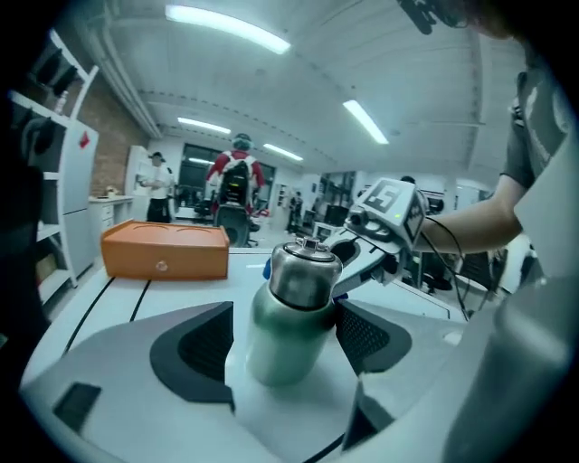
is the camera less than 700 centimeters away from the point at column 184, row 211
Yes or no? Yes
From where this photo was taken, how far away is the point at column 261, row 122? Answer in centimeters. About 281.4 centimeters
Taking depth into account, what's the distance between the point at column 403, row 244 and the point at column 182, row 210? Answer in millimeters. About 5193 millimeters
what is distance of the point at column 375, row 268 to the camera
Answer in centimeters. About 15.8 centimeters
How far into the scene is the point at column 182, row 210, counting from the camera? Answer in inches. About 149.3 inches
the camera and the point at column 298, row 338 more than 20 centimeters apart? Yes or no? No
